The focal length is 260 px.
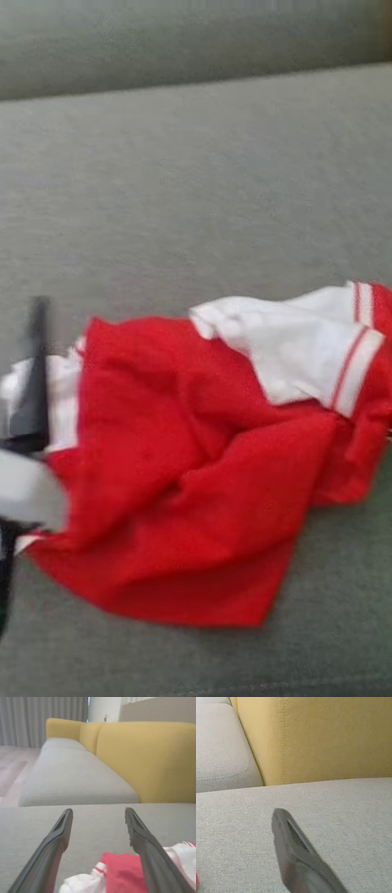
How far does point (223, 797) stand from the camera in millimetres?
445

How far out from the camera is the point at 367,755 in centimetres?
62.8

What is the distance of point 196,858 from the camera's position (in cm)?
28.7

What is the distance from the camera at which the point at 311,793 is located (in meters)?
0.464

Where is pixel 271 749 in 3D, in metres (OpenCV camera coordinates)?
(-0.053, -0.108, 0.626)

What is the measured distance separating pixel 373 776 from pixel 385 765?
0.111 ft

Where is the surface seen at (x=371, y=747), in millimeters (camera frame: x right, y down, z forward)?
(159, -102, 622)

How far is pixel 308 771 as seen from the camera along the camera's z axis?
2.020ft

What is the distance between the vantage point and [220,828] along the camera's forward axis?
0.345m

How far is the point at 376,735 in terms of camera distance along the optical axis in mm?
610

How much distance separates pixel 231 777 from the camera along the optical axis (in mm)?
635

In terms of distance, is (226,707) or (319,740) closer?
(319,740)

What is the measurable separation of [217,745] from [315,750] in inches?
12.65

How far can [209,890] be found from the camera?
0.825 ft

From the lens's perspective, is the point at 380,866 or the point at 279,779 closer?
the point at 380,866

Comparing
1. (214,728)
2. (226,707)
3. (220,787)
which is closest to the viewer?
(220,787)

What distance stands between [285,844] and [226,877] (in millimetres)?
202

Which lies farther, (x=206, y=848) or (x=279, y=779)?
(x=279, y=779)

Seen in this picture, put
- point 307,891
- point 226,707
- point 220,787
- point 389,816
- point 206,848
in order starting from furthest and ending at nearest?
point 226,707 > point 220,787 > point 389,816 > point 206,848 > point 307,891

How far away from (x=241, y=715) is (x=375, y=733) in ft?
2.341

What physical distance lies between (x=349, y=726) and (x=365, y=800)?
20.5 centimetres

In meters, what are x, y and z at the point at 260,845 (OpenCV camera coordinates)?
(-0.041, 0.063, 0.320)

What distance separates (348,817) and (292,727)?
10.09 inches
